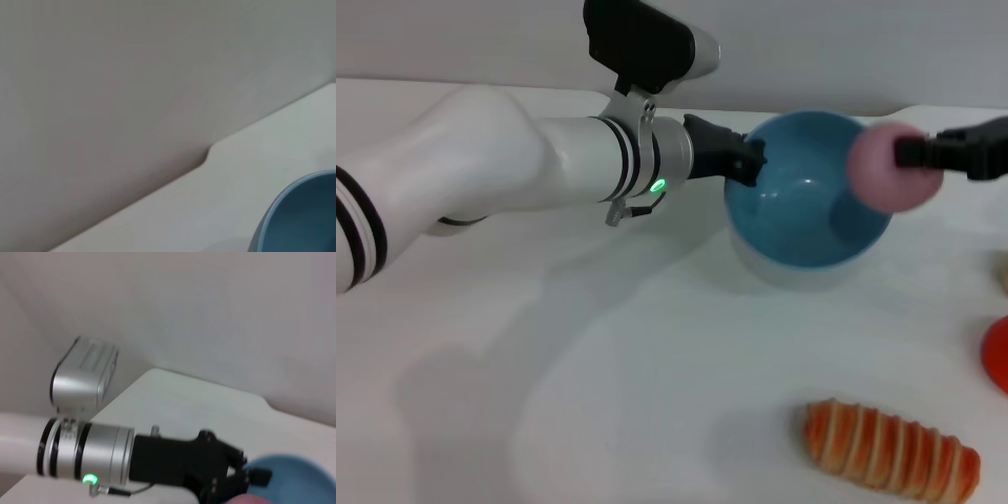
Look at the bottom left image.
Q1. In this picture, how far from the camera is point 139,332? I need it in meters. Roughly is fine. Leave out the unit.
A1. 0.74

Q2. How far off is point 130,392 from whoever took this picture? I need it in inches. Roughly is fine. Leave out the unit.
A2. 32

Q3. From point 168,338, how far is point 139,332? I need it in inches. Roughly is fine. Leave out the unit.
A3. 4

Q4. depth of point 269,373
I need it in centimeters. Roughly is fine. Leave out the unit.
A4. 57

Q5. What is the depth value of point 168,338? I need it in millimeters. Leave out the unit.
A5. 684

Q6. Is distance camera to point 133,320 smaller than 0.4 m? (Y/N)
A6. N

